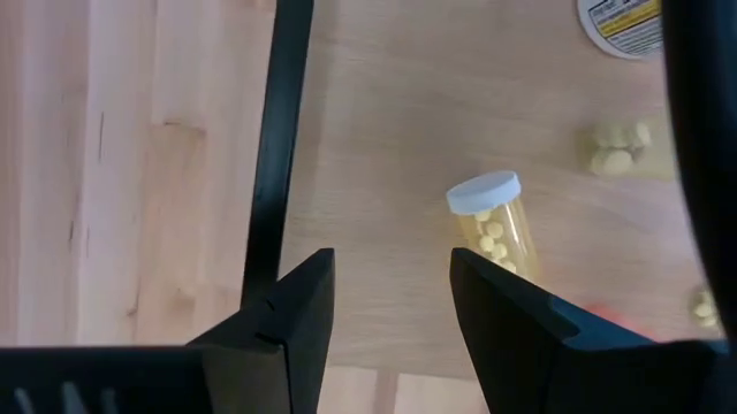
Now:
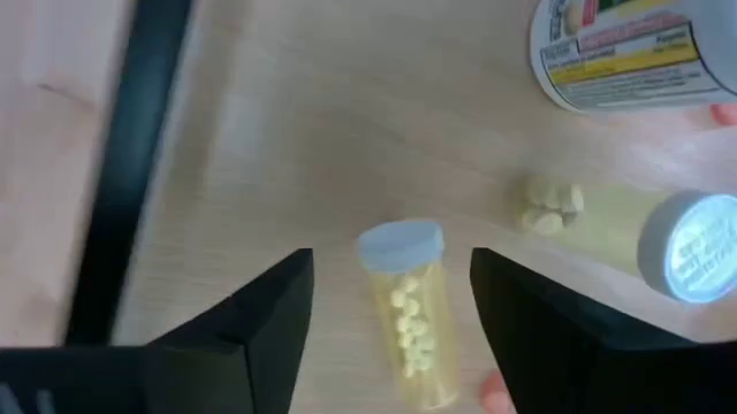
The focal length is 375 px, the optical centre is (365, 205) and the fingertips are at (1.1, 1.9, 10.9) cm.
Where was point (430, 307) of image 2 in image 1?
[511, 236]
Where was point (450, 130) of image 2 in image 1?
[515, 93]
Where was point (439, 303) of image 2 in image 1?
[520, 233]
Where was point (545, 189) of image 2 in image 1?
[610, 131]
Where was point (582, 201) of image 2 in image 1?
[648, 135]
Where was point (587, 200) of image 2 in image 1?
[652, 134]
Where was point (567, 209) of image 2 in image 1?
[635, 145]
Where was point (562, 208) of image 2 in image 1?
[630, 145]
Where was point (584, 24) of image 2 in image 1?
out of view
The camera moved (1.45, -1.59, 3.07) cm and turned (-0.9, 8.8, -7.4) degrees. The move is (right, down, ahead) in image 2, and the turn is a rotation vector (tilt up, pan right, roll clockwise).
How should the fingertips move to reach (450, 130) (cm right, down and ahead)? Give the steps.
In image 1: (515, 93)
Lens distortion: small
Corrected for the turn = (515, 93) rotated by (0.9, -8.8, 7.4) degrees = (465, 108)
Shift in y = 108 − 130 = -22 px
Pixels from centre = 108 − 205 = -97 px
Depth = (focal length × move down − pixels from centre × move ahead) / shift = (375 × (-1.59) − (-97) × 3.07) / (-22) = (-596.25 − (-297.79)) / (-22) = -298.46 / (-22) = 13.6 cm
Right of the camera = (x − centre x) × depth / focal length = (450 − 365) × 13.6 / 375 = 3.1 cm
Down from the camera = (y − centre y) × depth / focal length = (130 − 205) × 13.6 / 375 = -2.7 cm
From the fingertips = (right, down, depth) − fingertips = (3.1, -2.7, 13.6) − (1.1, 1.9, 10.9) = (2.0, -4.6, 2.7) cm
Between the fingers? no
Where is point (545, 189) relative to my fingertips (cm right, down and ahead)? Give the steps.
In image 1: (610, 131)
Lens distortion: small
Corrected for the turn = (610, 131) rotated by (0.9, -8.8, 7.4) degrees = (542, 157)
Shift in y = 157 − 189 = -32 px
Pixels from centre = 157 − 205 = -48 px
Depth = (focal length × move down − pixels from centre × move ahead) / shift = (375 × (-1.59) − (-48) × 3.07) / (-32) = (-596.25 − (-147.36)) / (-32) = -448.89 / (-32) = 14.0 cm
Right of the camera = (x − centre x) × depth / focal length = (545 − 365) × 14.0 / 375 = 6.7 cm
Down from the camera = (y − centre y) × depth / focal length = (189 − 205) × 14.0 / 375 = -0.6 cm
From the fingertips = (right, down, depth) − fingertips = (6.7, -0.6, 14.0) − (1.1, 1.9, 10.9) = (5.6, -2.5, 3.1) cm
Between the fingers? no
